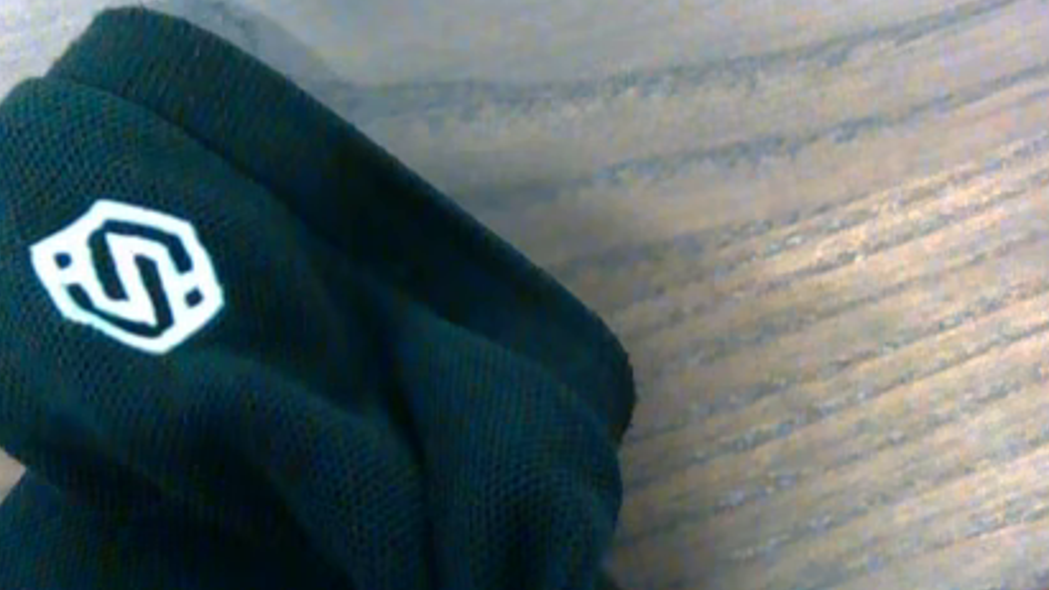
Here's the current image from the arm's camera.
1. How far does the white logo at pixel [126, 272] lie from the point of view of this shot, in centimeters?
The camera is 10.1 cm from the white logo at pixel [126, 272].
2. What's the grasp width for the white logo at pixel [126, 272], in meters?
Probably around 0.018 m.
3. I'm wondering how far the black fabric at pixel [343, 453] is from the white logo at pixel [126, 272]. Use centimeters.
They're about 3.4 cm apart.
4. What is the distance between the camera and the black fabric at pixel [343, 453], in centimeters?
The black fabric at pixel [343, 453] sits about 10.0 cm away.
